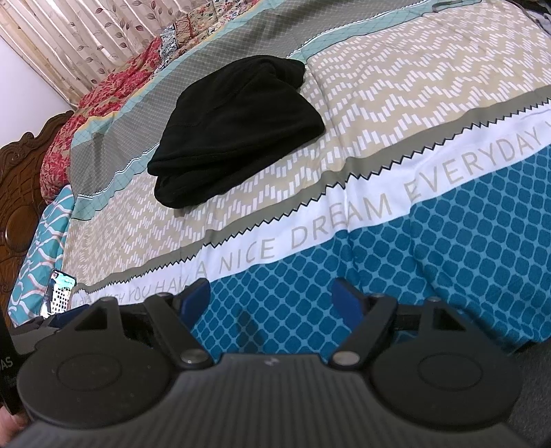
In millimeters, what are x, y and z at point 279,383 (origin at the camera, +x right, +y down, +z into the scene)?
(2, 36, 48)

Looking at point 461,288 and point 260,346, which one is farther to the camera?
point 260,346

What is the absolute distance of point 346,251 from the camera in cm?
16.1

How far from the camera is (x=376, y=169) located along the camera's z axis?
18.1 cm

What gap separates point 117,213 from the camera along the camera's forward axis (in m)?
0.480

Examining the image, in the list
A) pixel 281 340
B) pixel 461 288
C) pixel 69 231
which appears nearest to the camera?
pixel 461 288

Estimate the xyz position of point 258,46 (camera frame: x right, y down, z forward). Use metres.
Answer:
(-0.023, -0.407, 0.508)

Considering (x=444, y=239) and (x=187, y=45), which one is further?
(x=187, y=45)

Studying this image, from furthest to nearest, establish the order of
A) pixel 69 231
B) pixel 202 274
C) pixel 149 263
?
pixel 69 231 → pixel 149 263 → pixel 202 274

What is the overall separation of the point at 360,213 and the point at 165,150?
23.9 cm

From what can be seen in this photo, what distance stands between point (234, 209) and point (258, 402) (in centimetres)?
22.6

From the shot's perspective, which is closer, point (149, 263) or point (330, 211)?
point (330, 211)

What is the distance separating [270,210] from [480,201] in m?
0.171

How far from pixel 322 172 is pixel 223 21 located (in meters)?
0.743

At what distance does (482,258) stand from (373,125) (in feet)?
0.470

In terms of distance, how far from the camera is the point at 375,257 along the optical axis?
0.153 metres

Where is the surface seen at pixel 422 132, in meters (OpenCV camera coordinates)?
(0.122, -0.069, 0.169)

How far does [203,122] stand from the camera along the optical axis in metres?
0.295

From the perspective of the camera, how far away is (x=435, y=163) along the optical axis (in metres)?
0.152

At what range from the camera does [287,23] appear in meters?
0.465

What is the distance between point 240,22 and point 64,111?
134.6 centimetres

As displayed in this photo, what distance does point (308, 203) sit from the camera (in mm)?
204

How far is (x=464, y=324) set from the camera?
61 mm
